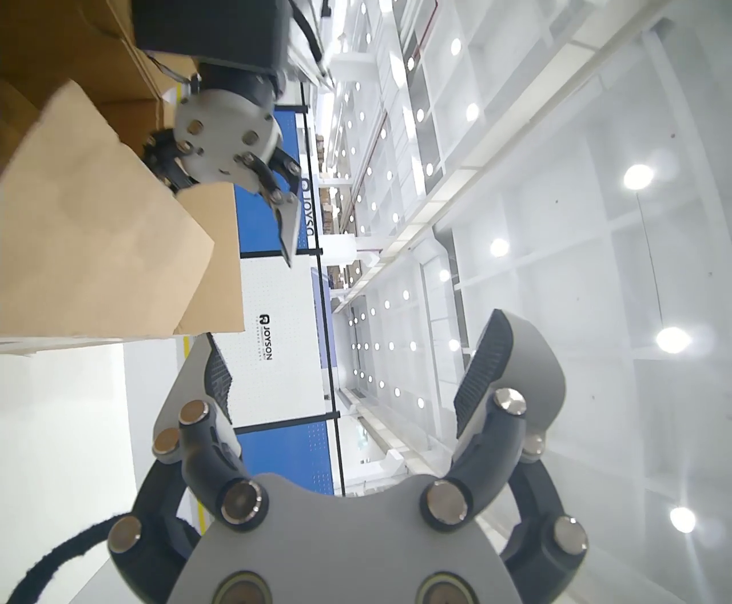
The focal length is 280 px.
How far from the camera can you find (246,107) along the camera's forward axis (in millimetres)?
192

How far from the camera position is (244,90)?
7.56 inches

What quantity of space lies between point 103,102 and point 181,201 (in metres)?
0.163

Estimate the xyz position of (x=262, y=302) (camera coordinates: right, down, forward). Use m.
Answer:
(-0.779, -0.038, 2.442)

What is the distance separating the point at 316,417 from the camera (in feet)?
7.817

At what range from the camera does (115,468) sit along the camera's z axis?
42.4 centimetres

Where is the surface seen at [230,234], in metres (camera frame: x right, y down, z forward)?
(-0.183, -0.111, 0.418)

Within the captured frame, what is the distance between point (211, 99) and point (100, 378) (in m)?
0.437

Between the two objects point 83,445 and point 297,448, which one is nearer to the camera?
point 83,445

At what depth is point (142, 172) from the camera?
7.56 inches

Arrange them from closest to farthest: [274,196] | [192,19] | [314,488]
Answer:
[192,19]
[274,196]
[314,488]

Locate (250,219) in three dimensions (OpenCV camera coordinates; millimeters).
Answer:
(-925, -802, 2508)

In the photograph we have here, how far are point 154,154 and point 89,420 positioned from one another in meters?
0.397

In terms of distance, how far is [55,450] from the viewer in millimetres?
318

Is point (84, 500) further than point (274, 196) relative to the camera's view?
Yes

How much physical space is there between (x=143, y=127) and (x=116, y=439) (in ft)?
1.522

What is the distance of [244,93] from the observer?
0.631 feet

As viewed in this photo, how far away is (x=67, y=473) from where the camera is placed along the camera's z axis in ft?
1.081

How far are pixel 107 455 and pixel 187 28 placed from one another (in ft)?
1.784

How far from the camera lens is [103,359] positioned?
0.421m

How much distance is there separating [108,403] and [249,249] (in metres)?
2.228

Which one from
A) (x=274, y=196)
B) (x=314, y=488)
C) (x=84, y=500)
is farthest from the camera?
(x=314, y=488)

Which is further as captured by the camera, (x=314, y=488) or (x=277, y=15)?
(x=314, y=488)
